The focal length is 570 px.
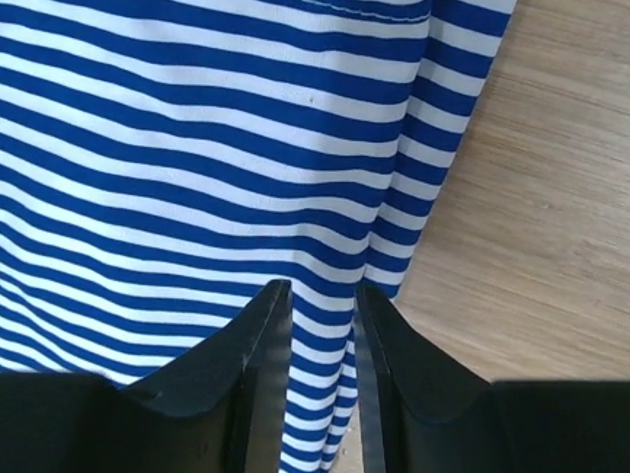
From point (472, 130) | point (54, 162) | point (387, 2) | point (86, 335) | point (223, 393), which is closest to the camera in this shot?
point (223, 393)

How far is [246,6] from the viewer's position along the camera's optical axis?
0.124 meters

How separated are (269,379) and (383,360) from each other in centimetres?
2.4

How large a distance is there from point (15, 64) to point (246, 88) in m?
0.066

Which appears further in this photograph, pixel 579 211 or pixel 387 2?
pixel 579 211

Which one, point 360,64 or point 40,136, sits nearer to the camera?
point 360,64

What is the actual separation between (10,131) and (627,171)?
0.166 m

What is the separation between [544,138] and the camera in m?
0.138

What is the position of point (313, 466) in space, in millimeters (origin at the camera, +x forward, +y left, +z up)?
(196, 0, -79)

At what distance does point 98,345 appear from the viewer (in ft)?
0.669

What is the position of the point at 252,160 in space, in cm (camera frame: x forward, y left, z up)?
(14.6, 1.6, 1.9)

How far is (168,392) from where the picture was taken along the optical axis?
77 mm

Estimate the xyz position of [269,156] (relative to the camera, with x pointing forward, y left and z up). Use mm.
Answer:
(143, 11, 20)

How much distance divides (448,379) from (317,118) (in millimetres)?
72

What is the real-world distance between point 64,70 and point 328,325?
98mm

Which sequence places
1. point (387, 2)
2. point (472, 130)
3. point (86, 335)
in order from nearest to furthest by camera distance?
point (387, 2) → point (472, 130) → point (86, 335)

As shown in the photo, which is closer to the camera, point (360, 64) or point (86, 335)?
point (360, 64)

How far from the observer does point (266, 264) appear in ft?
0.539

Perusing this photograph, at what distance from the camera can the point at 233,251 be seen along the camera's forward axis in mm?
165

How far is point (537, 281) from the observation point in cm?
15.6

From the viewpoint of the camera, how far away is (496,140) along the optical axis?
0.466 feet

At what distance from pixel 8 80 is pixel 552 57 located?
141mm

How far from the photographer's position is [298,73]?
129mm
